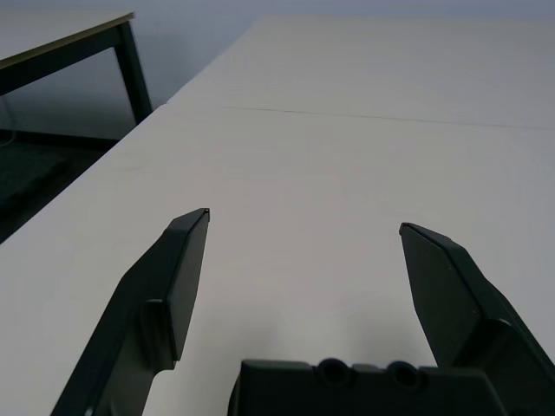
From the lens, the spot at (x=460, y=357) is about 8 cm away.
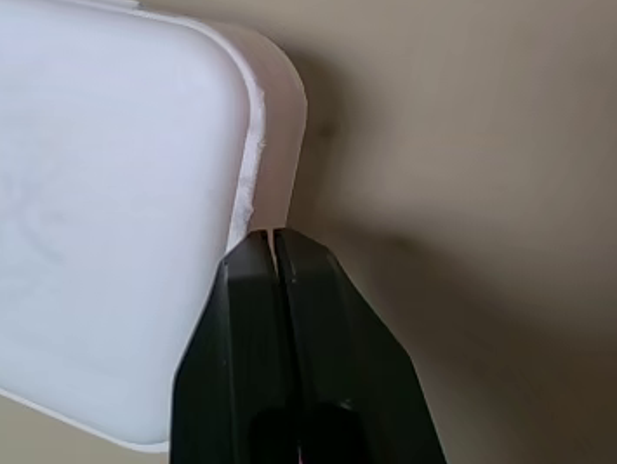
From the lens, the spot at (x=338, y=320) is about 10 cm away.
